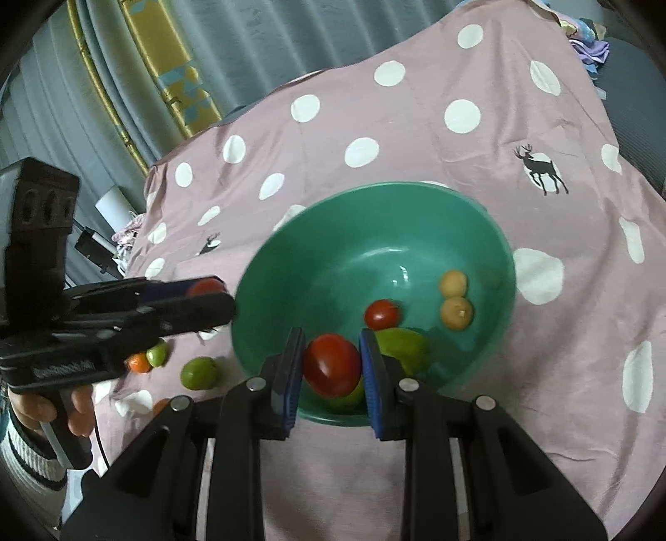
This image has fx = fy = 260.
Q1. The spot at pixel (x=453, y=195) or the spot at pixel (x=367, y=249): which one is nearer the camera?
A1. the spot at pixel (x=453, y=195)

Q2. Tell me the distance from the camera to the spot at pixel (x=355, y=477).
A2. That's 5.4 inches.

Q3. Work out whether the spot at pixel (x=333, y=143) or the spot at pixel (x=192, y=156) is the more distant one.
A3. The spot at pixel (x=192, y=156) is more distant.

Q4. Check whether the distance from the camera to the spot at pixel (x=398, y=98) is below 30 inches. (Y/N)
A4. Y

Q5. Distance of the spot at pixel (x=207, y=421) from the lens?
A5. I'd estimate 2.4 inches.

